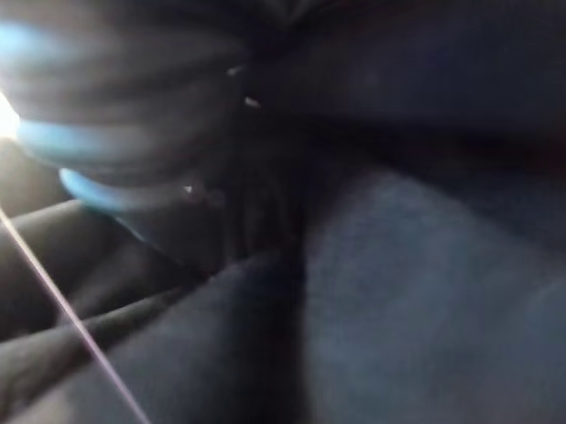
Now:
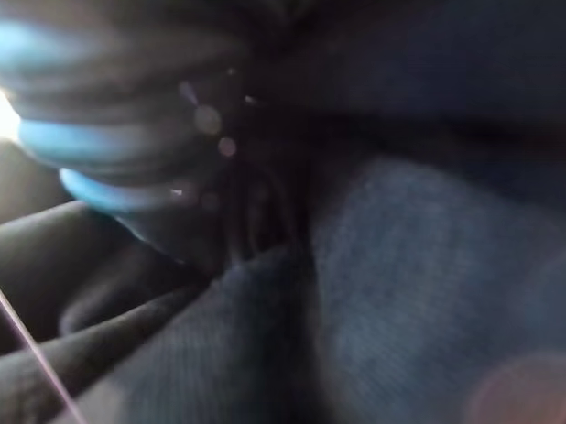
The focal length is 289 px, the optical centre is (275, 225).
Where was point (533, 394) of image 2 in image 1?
out of view
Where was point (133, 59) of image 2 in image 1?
moved
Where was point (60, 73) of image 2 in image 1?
moved
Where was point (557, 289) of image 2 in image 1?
out of view
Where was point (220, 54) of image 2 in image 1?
on the gripper
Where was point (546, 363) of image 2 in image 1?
out of view
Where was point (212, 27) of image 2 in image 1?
on the gripper
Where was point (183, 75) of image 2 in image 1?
on the gripper
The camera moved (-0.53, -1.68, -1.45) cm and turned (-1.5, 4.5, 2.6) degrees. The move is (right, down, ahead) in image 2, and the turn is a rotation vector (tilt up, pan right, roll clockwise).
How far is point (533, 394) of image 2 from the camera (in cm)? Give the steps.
In image 1: out of view, so can't triangulate
Estimated depth ≈ 6.4 cm
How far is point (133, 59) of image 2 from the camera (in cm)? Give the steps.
In image 1: it moved, so can't triangulate
Estimated depth ≈ 7.4 cm
